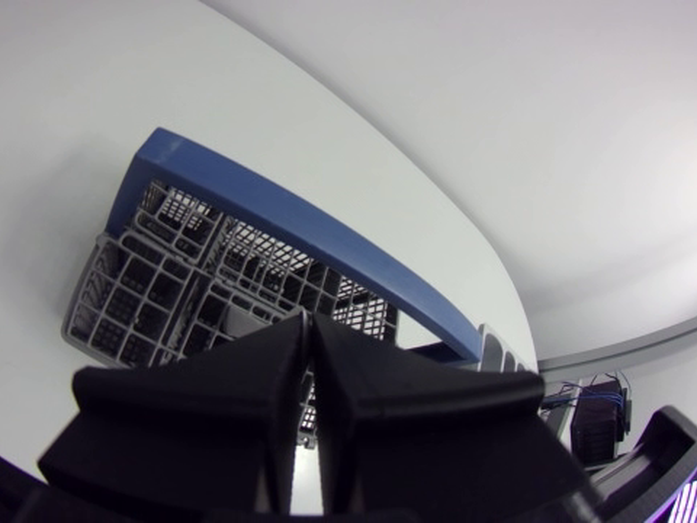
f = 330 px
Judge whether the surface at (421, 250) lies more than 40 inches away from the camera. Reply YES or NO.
NO
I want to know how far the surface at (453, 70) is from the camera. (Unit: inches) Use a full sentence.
The estimated depth of the surface at (453, 70) from the camera is 17.3 inches.
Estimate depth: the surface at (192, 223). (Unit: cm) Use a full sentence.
Measured from the camera, the surface at (192, 223) is 19.0 centimeters away.
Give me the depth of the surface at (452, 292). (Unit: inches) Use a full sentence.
The range from the camera to the surface at (452, 292) is 22.1 inches.
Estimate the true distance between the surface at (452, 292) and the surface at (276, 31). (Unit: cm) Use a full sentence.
In the real scene, the surface at (452, 292) and the surface at (276, 31) are separated by 54.1 centimeters, point to point.
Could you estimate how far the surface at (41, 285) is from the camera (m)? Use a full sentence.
The surface at (41, 285) appears at a camera distance of 0.187 meters.
